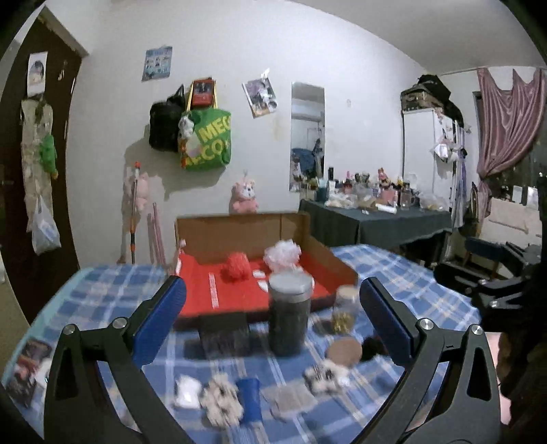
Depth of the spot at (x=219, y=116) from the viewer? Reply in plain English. The spot at (x=219, y=116) has a depth from the camera of 115.1 cm.
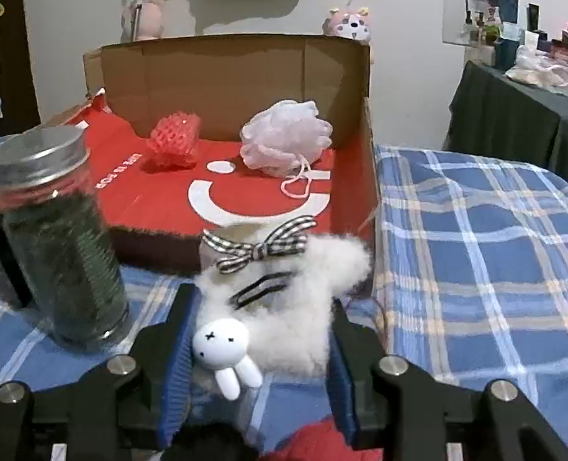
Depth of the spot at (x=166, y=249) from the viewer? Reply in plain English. The spot at (x=166, y=249) has a depth from the camera of 24.6 cm.
